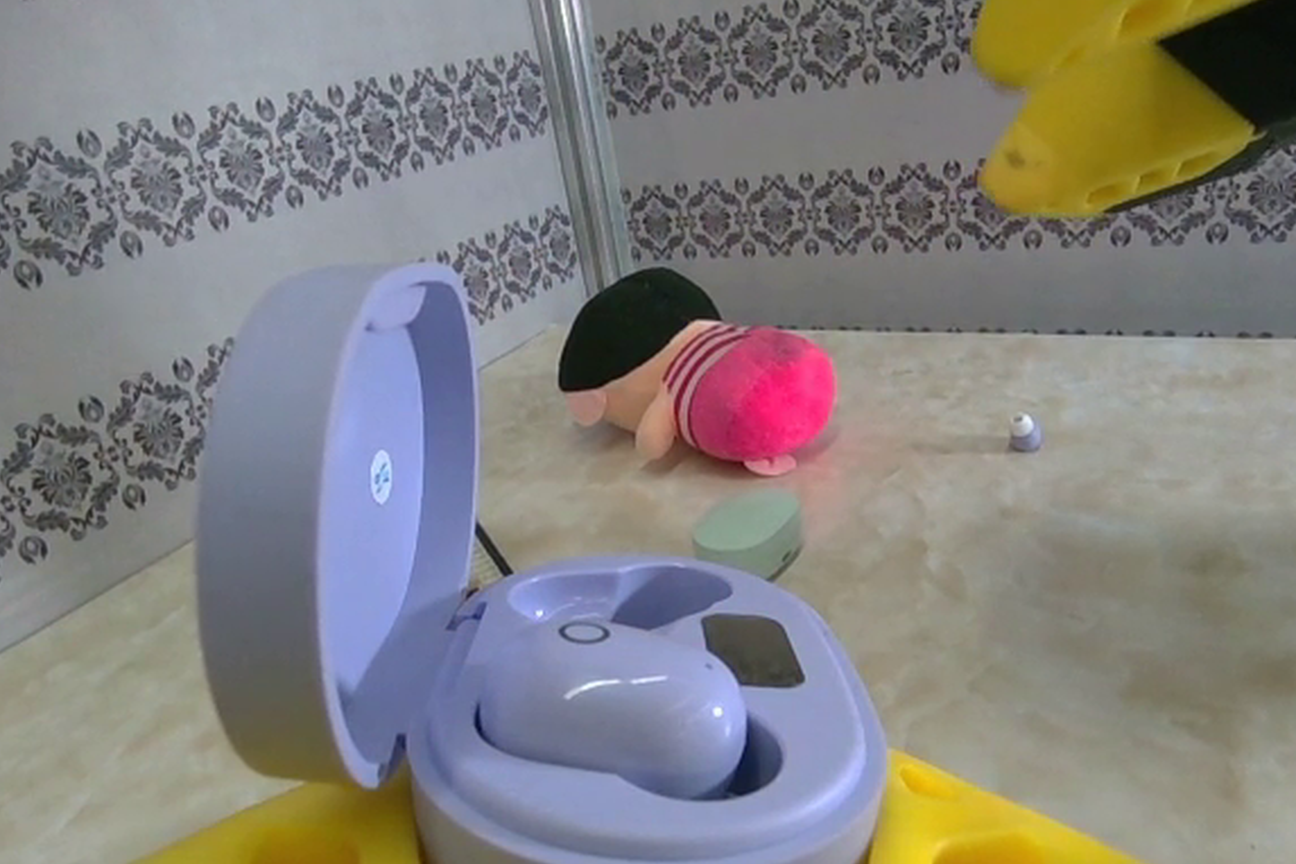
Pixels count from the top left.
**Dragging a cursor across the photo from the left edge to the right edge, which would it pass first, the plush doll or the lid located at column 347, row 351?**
the lid

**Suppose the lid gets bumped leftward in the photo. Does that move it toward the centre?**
no

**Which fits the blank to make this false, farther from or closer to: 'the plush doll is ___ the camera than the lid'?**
closer to

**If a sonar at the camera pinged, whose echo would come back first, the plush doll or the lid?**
the lid

